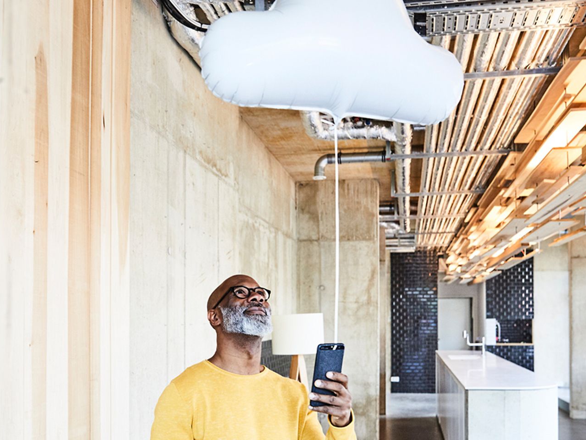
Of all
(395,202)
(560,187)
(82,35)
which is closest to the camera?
(82,35)

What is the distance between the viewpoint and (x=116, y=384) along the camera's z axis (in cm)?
248

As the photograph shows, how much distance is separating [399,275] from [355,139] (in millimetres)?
12795

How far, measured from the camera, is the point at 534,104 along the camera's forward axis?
5456mm

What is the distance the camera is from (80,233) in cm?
228

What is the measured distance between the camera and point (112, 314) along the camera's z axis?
8.03 feet

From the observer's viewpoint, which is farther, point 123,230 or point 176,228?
point 176,228

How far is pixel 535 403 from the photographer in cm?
683

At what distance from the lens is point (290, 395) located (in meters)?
2.28

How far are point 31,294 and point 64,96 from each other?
64 centimetres

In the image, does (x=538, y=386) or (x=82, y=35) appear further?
(x=538, y=386)

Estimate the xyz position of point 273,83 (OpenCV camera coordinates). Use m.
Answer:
(-0.05, -0.35, 1.78)

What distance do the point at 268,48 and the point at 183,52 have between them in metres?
2.97

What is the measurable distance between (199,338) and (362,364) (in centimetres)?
517

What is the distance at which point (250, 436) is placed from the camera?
2.12 metres

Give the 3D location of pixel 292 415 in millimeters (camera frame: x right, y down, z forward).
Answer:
(-2, 642, 2248)

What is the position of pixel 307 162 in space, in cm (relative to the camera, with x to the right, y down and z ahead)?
(19, -72, 862)

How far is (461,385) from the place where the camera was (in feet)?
24.4

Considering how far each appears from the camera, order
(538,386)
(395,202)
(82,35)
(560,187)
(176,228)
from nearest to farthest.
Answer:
(82,35) < (176,228) < (560,187) < (538,386) < (395,202)

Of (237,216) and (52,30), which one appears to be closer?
(52,30)

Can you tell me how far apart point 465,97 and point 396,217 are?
697 cm

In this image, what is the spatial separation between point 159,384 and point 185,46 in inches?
80.9

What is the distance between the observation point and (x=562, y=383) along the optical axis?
16.9m
